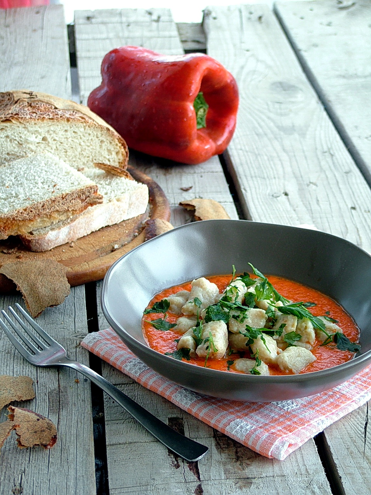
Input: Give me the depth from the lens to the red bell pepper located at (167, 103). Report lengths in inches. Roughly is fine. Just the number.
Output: 31
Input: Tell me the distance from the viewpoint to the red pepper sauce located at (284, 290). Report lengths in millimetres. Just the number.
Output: 588
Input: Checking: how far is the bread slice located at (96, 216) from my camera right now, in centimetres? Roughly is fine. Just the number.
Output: 68
